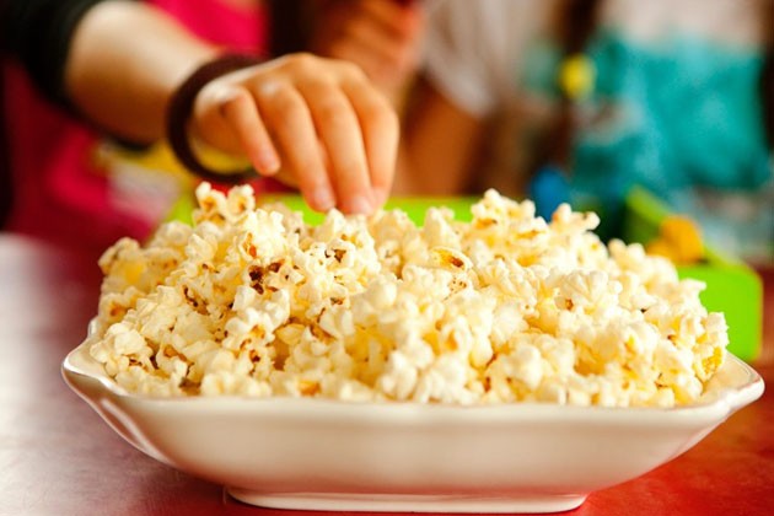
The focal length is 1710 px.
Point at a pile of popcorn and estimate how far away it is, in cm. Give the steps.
Location: (402, 311)
Edges: (102, 296), (721, 321)
Span in the image = √((721 − 102)² + (321 − 296)²) = 620 px
Actual span ≈ 20.6 cm
Distance = focal length × actual span / span in the image = 1710 × 20.6 / 620 = 56.8 cm
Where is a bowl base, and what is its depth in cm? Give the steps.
Location: (404, 503)
Edges: (227, 490), (581, 503)
Span in the image = √((581 − 227)² + (503 − 490)²) = 354 px
Actual span ≈ 11.8 cm
Distance = focal length × actual span / span in the image = 1710 × 11.8 / 354 = 57.0 cm
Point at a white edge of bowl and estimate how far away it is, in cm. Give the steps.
Location: (415, 412)
Edges: (66, 382), (750, 402)
Span in the image = √((750 − 66)² + (402 − 382)²) = 684 px
Actual span ≈ 21.5 cm
Distance = focal length × actual span / span in the image = 1710 × 21.5 / 684 = 53.8 cm
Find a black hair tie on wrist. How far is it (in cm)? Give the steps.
Location: (186, 109)
Edges: (195, 173), (210, 60)
Span in the image = √((210 − 195)² + (173 − 60)²) = 114 px
Actual span ≈ 5.6 cm
Distance = focal length × actual span / span in the image = 1710 × 5.6 / 114 = 84.0 cm
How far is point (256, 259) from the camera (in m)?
0.583
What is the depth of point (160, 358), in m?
0.567
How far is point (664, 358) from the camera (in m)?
0.554
